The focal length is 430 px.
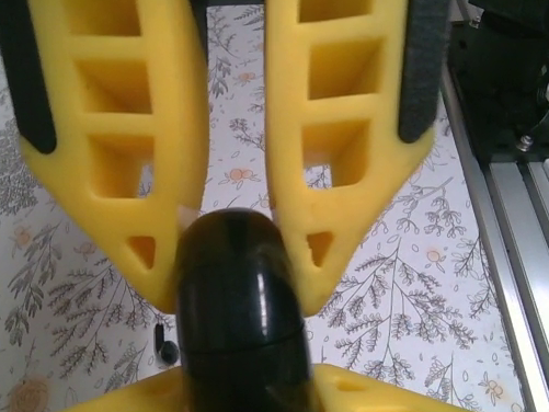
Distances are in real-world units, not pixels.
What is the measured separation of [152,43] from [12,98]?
23 millimetres

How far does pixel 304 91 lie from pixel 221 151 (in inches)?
13.38

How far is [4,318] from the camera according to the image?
12.00 inches

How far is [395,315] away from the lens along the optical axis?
292 mm

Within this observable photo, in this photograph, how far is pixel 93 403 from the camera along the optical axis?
6.7 centimetres

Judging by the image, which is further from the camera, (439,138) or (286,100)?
(439,138)

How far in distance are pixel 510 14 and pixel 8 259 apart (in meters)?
0.44

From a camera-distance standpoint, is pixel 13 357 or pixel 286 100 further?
pixel 13 357

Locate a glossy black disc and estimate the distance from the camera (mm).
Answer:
[239,282], 61 mm

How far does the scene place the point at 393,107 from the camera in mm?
65

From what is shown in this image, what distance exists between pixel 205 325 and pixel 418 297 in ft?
0.88

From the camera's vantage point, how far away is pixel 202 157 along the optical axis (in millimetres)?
85

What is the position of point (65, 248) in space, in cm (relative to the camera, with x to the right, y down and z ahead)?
(-17.3, 3.5, 34.1)

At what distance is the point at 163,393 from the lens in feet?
0.23

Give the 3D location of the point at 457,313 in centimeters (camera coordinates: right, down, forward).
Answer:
(12.3, 7.3, 29.0)

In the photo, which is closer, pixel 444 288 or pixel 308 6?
pixel 308 6

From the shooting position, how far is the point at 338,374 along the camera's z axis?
0.08m

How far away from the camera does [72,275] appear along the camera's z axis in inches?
12.78
